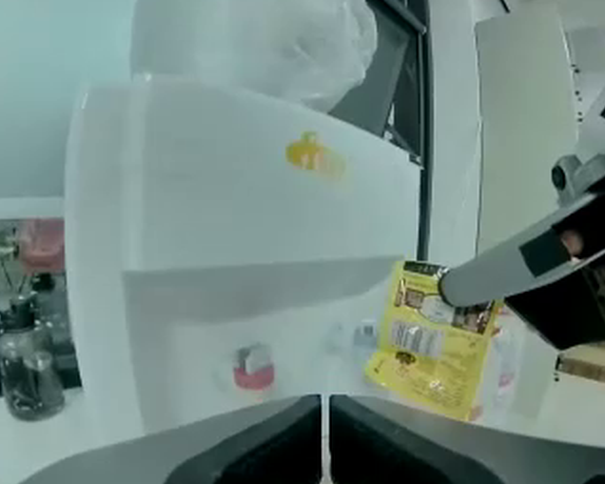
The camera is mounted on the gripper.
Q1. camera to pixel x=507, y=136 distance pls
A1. 118.8 cm

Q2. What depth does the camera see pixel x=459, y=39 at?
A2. 134.2 cm

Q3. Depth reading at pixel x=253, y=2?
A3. 21.9 cm

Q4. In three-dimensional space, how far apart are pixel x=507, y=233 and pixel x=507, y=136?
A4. 48.8 cm

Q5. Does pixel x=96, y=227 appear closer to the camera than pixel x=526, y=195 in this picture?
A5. yes

